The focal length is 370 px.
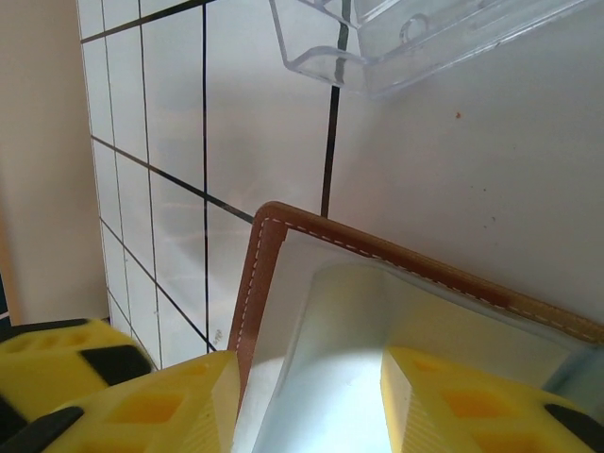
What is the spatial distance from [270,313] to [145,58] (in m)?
0.232

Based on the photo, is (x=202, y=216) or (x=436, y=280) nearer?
(x=436, y=280)

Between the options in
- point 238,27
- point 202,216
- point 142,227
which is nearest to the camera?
point 238,27

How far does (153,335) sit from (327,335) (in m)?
0.304

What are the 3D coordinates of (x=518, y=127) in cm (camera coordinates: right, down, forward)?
(4.9, -2.3, 8.3)

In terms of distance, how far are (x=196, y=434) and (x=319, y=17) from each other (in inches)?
4.89

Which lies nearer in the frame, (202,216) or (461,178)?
(461,178)

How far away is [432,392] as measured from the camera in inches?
2.64

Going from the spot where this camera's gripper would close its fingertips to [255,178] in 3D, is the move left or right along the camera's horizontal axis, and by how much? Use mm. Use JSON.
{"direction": "left", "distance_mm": 23}

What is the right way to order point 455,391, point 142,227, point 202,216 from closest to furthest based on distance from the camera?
1. point 455,391
2. point 202,216
3. point 142,227

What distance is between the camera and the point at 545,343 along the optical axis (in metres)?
0.082

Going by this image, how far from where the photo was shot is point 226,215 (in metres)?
0.198

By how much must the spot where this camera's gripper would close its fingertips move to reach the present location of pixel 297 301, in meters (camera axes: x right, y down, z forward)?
(-0.003, -0.016, 0.005)

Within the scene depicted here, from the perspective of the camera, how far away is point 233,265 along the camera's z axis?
20.1 centimetres

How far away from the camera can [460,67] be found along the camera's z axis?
9.1 cm

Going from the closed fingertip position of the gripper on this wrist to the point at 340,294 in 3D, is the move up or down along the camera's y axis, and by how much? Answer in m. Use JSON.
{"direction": "up", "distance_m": 0.019}

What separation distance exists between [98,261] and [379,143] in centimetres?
53.8

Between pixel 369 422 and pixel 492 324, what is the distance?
41mm

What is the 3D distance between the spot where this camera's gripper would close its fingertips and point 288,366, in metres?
0.012

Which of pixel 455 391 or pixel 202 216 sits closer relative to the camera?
pixel 455 391

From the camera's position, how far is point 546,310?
8.2cm

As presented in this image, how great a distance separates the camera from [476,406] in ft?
0.232

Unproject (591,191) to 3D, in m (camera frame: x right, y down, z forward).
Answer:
(0.058, -0.008, 0.074)

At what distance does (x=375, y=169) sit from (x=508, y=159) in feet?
0.130

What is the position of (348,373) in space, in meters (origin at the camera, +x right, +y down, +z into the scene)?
(0.012, 0.037, 0.097)

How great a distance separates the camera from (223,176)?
19.5cm

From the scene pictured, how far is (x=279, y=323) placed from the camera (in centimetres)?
10.4
